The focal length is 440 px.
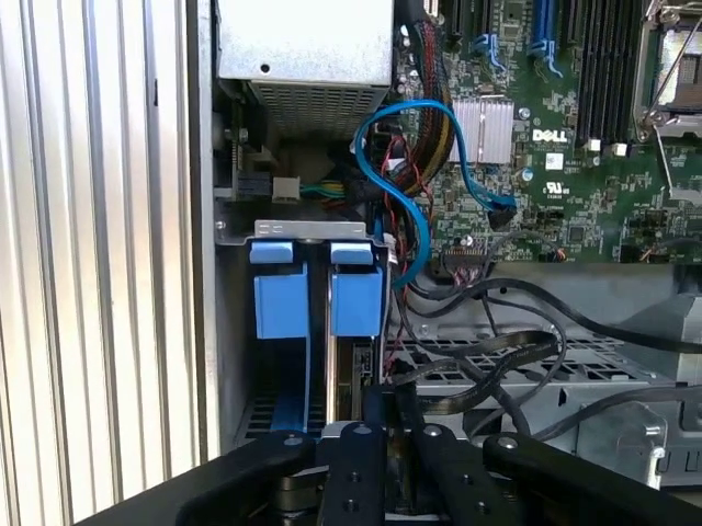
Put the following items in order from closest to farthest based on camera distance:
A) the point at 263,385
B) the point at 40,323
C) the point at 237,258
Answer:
the point at 237,258 < the point at 263,385 < the point at 40,323

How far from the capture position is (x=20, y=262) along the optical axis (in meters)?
0.30

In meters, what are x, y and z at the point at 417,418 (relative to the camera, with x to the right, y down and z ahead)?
(0.019, 0.042, 0.121)

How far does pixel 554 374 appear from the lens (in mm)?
251

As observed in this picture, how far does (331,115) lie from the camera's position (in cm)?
21.3

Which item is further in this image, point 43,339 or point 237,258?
point 43,339

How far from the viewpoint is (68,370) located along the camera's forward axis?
31.7 cm

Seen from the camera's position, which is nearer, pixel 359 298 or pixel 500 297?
pixel 359 298

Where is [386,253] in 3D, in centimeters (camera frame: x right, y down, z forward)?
(1.5, -0.6, 18.1)

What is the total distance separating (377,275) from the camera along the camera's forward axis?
17.8 centimetres

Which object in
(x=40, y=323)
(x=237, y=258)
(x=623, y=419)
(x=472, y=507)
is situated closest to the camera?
(x=472, y=507)

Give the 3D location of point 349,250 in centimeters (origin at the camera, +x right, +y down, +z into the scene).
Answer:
(0.0, -0.7, 17.1)

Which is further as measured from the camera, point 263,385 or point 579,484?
point 263,385

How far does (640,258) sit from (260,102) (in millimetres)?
299

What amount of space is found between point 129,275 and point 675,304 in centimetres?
36.2

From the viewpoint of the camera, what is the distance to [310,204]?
0.846 ft

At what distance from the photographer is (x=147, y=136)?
30.0 centimetres

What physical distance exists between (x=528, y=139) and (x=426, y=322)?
0.15m

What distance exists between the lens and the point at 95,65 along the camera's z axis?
11.44 inches

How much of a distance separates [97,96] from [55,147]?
45mm

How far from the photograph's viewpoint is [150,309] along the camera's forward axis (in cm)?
31.5

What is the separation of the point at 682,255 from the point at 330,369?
1.008 feet

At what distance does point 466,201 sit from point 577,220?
0.291 ft
